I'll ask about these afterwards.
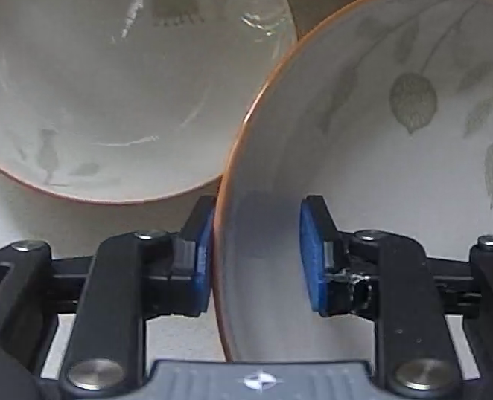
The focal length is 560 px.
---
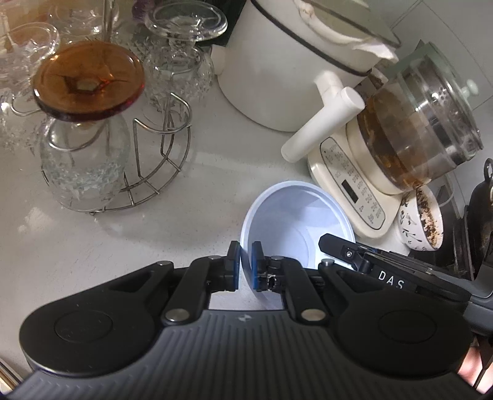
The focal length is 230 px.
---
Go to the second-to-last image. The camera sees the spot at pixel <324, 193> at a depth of 18.1 centimetres.
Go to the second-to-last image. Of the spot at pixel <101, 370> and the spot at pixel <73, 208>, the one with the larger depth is the spot at pixel <73, 208>.
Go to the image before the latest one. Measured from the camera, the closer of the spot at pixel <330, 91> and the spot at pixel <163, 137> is the spot at pixel <330, 91>.
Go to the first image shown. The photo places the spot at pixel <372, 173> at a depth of 19.0 centimetres.
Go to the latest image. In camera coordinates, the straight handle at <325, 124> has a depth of 19.8 centimetres.
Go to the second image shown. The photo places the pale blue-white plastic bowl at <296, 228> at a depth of 21.4 centimetres.
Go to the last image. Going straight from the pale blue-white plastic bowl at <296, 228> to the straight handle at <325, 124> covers 10.0 centimetres.
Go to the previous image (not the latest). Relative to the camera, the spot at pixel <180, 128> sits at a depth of 27.7 centimetres.
